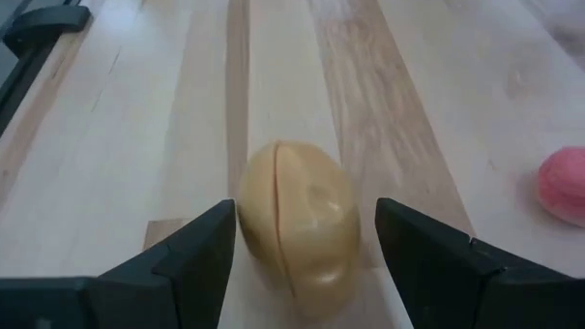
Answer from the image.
Using the gripper's own axes, the move from the fingertips to the small pink ball at (562, 168) is 10 cm to the right, 1 cm up and 1 cm forward.
